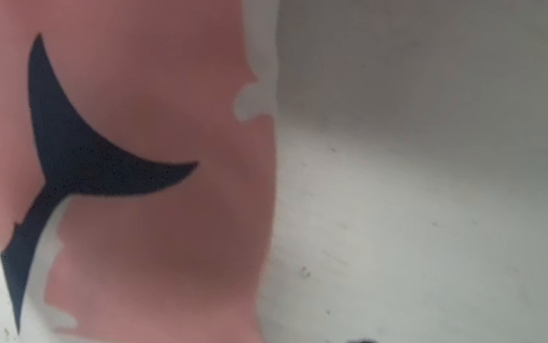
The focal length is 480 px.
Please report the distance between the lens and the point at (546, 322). Somewhere near 195 mm.
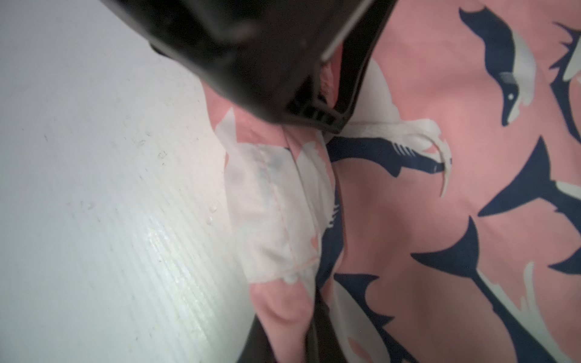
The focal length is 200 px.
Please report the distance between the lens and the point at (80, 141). Somewhere near 110 mm.
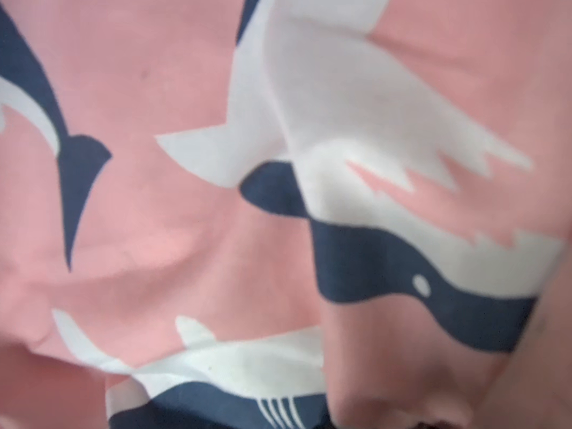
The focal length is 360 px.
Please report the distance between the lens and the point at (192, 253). Somewhere near 108 mm.
